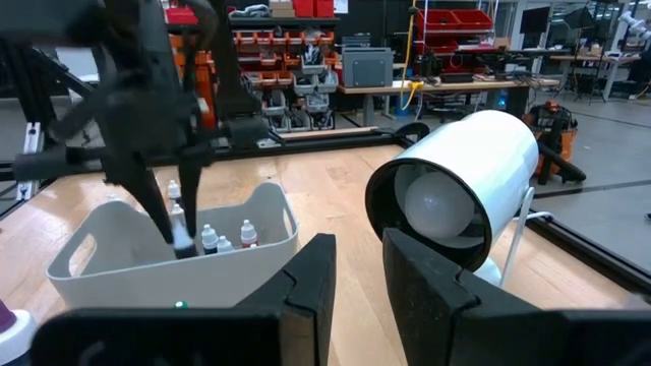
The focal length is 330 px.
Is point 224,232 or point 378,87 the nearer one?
point 224,232

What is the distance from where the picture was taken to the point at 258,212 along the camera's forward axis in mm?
393

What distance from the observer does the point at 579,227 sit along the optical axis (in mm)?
1702

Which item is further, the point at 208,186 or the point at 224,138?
the point at 208,186

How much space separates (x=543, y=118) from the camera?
2.044m

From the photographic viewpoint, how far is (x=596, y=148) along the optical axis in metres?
2.742

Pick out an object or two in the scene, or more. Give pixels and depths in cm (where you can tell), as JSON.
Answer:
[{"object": "bin", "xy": [112, 265]}, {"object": "held bottle", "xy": [182, 236], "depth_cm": 29.2}]

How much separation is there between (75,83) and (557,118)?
7.692 feet

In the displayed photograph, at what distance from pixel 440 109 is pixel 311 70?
166.7cm

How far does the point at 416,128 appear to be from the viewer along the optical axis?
0.744m

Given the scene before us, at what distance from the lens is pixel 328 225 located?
0.466m

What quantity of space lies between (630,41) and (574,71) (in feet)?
2.072

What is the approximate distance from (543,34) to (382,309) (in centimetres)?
343.4

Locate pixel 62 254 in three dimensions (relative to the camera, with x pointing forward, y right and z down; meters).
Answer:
(0.265, -0.215, 0.058)

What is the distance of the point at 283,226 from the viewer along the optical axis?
1.241 ft

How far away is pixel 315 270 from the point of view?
7.2 centimetres

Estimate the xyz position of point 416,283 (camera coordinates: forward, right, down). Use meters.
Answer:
(0.077, 0.021, 0.023)

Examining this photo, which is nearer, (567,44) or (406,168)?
(406,168)
